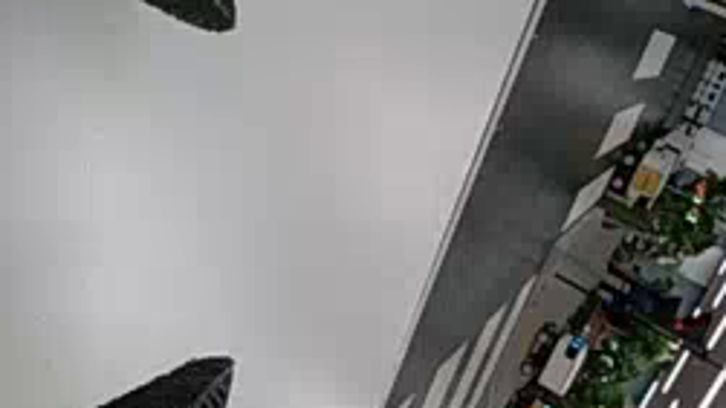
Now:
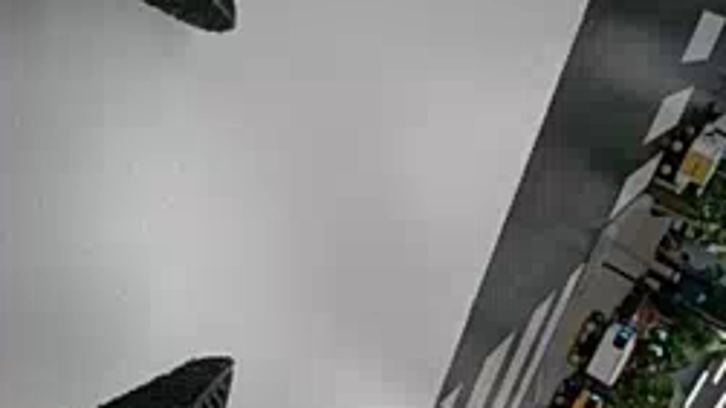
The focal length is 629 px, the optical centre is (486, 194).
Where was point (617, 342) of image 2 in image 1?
[569, 353]
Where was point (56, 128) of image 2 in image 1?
[56, 145]
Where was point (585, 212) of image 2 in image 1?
[538, 225]
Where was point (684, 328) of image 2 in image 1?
[634, 339]
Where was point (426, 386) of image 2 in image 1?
[371, 383]
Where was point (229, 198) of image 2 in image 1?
[194, 204]
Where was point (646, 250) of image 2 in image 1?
[598, 262]
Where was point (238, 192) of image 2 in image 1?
[201, 199]
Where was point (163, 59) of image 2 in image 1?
[144, 89]
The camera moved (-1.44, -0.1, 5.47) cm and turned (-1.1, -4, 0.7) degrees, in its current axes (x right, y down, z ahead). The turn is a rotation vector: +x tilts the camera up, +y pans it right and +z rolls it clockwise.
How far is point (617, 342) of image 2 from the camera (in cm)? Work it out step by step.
In image 1: (569, 353)
Lens distortion: small
Without the rotation = (569, 353) rotated by (1.1, 4, -0.7) degrees = (616, 341)
Disparity in x = 616 - 617 = -1 px, too small to triangulate
Estimated depth ≈ 804.5 cm
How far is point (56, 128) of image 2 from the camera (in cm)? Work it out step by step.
In image 1: (56, 145)
Lens distortion: small
Without the rotation = (56, 145) rotated by (1.1, 4, -0.7) degrees = (116, 140)
Disparity in x = 116 - 56 = 60 px
Pixels from centre = 116 - 486 = -370 px
Depth = (focal length × move right - pixels from centre × move ahead) / disparity = (629 × (-1.44) - (-370) × 5.47) / 60 = (-905.76 - (-2023.9)) / 60 = 1118.14 / 60 = 18.6 cm
